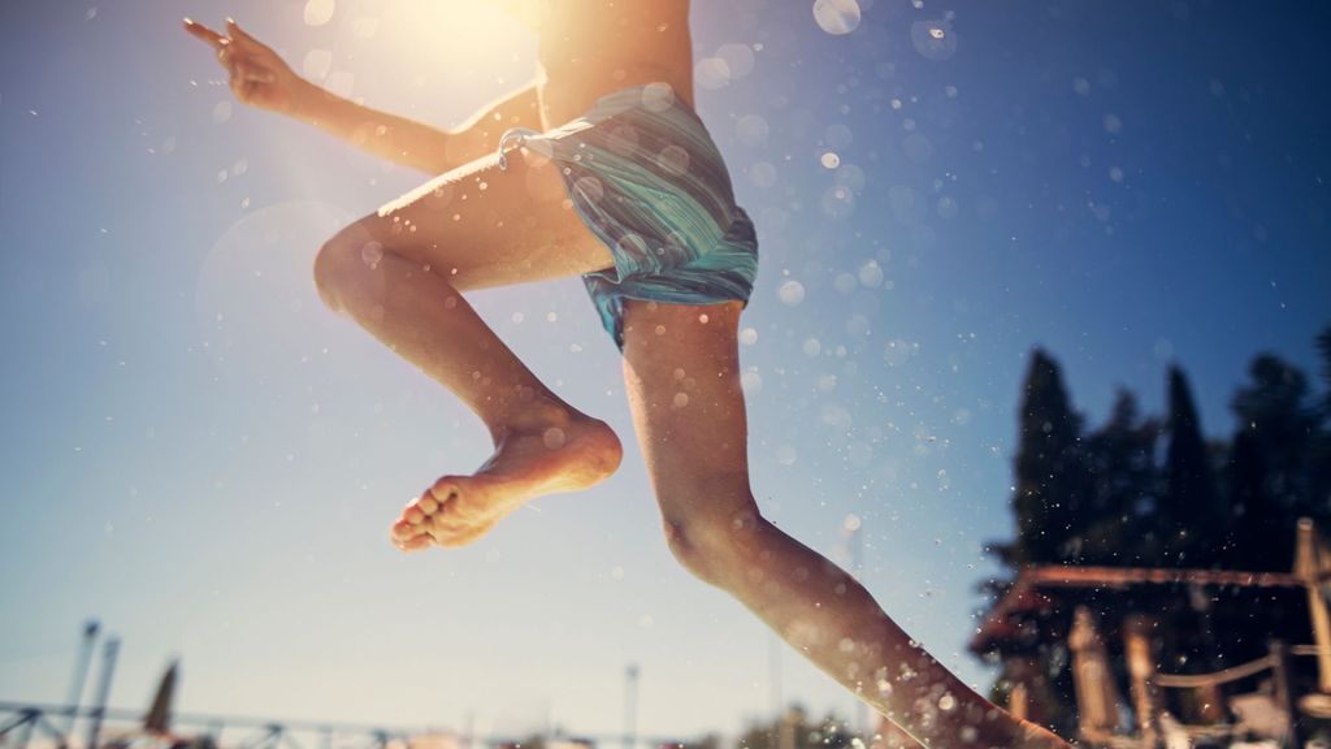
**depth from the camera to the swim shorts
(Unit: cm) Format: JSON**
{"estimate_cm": 74.4}

